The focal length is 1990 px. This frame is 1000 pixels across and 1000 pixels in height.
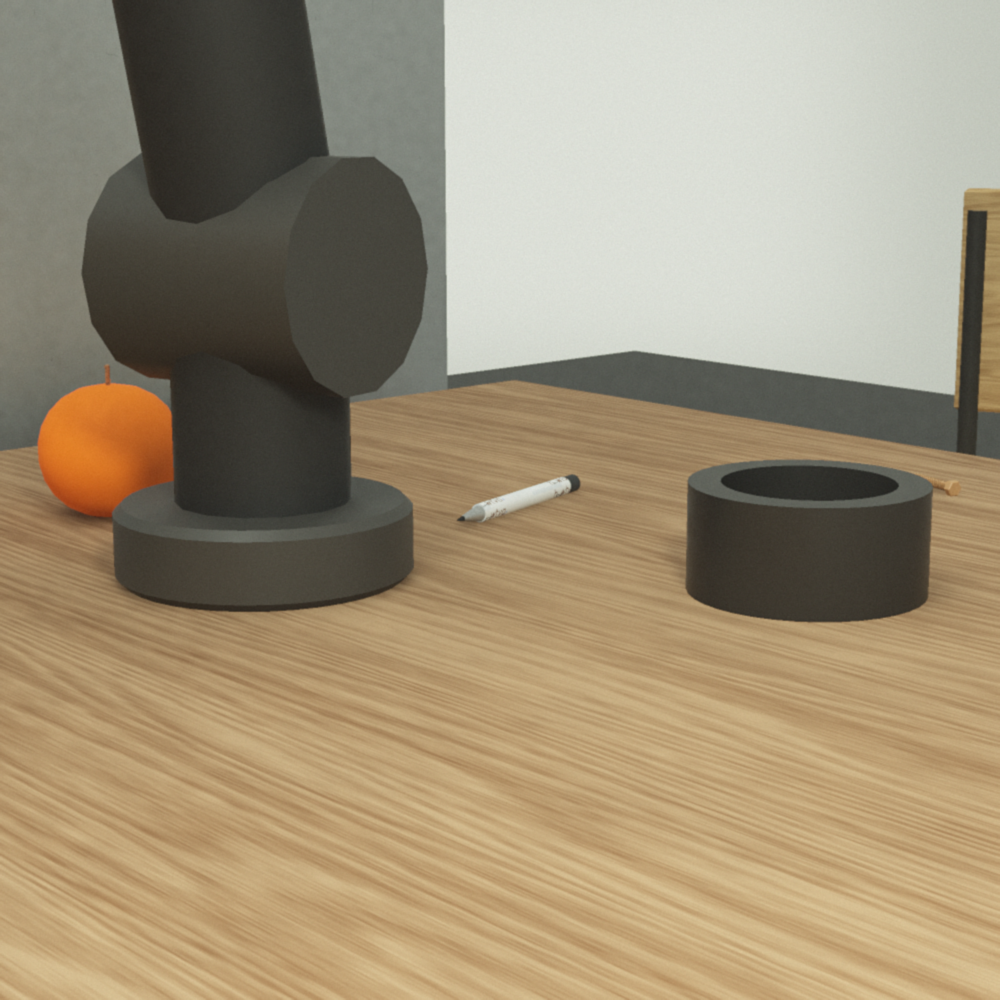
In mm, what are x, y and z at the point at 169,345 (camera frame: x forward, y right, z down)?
(846, -141, -66)

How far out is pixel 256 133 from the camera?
2.642ft

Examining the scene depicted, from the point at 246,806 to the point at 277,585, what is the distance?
0.224 m

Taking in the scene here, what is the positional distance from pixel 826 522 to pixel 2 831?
364 millimetres

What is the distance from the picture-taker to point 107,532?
97.8 centimetres

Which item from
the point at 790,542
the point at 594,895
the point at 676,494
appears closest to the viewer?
the point at 594,895

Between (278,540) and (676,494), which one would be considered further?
(676,494)

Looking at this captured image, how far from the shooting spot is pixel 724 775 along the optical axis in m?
0.637

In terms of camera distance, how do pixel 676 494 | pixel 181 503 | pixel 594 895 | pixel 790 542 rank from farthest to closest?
1. pixel 676 494
2. pixel 181 503
3. pixel 790 542
4. pixel 594 895

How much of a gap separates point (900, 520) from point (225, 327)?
0.948 feet

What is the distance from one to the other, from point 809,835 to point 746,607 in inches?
9.58

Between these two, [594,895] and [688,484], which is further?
[688,484]

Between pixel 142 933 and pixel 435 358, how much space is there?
1.032m

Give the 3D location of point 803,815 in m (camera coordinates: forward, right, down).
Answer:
(0.602, 0.092, 0.096)

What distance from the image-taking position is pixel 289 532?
32.54 inches

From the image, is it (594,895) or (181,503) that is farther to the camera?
(181,503)

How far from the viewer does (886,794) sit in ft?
2.033

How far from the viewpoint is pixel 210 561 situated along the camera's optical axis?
825mm

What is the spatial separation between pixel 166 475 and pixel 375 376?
0.188 m

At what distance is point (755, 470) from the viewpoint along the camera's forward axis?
88.7cm

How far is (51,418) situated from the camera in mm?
991

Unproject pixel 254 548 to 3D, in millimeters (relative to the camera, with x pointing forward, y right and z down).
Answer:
(823, -102, 20)

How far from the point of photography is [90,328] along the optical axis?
1322 mm
